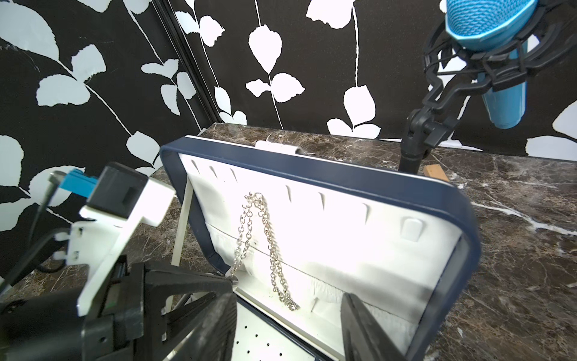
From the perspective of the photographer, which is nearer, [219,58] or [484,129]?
[484,129]

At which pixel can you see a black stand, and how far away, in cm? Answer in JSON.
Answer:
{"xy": [413, 140], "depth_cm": 18.1}

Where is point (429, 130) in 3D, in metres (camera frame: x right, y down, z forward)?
(0.120, -0.043, 0.168)

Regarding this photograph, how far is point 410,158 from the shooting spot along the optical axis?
19.5 centimetres

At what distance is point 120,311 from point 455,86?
0.290m

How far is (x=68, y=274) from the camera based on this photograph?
0.413 metres

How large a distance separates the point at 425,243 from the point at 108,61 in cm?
72.9

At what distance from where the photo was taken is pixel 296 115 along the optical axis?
0.586m

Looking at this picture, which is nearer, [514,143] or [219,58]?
[514,143]

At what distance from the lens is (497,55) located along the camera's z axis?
142 millimetres

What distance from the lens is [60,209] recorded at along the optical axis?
489 mm

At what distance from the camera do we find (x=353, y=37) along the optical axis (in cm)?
39.6

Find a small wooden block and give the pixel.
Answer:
(435, 173)

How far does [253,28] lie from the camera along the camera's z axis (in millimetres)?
487

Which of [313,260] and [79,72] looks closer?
[313,260]

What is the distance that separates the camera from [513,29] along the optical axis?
0.438ft

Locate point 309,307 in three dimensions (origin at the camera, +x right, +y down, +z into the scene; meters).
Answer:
(0.024, 0.115, 0.206)

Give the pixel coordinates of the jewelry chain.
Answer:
(270, 241)

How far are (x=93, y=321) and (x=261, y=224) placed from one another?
4.92 inches

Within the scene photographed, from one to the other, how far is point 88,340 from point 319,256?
156 mm
